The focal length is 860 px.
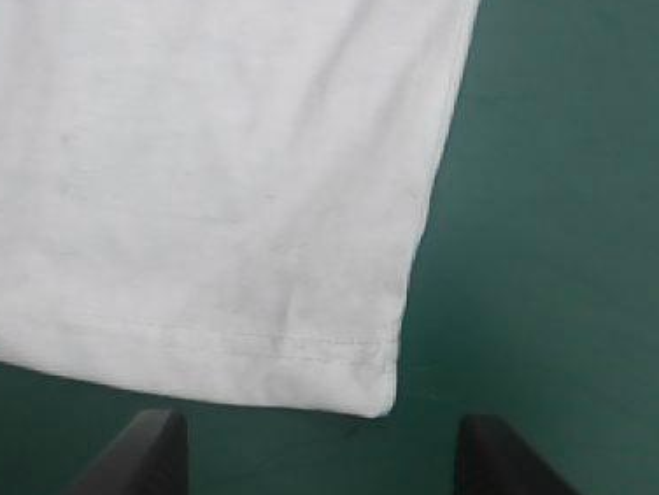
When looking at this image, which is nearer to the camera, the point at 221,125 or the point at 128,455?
the point at 128,455

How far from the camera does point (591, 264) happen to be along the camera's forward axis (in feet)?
0.823

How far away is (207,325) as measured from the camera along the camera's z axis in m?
0.252

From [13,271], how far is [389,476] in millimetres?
129

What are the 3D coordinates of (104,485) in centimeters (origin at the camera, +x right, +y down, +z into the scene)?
(-2.5, 2.6, 9.5)

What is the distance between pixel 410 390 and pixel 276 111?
9.1 cm

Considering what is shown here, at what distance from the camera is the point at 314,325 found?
9.59 inches

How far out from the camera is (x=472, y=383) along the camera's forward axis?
0.824 ft

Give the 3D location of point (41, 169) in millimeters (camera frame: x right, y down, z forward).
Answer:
(-90, -24, 268)

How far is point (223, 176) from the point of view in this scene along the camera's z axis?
0.845 ft

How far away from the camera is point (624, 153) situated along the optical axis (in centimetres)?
25.3

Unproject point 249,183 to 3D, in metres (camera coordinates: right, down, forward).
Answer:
(-0.024, -0.019, 0.256)

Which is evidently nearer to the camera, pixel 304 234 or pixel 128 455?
pixel 128 455

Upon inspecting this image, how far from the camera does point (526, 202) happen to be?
0.254 meters

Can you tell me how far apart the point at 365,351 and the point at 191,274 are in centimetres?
5.7

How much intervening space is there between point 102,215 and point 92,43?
54 millimetres

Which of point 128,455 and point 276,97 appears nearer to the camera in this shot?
point 128,455

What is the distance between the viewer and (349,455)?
0.253 metres

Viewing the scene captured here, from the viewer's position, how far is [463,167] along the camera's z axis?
0.844ft

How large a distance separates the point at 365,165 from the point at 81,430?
117 mm

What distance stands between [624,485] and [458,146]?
0.106 m
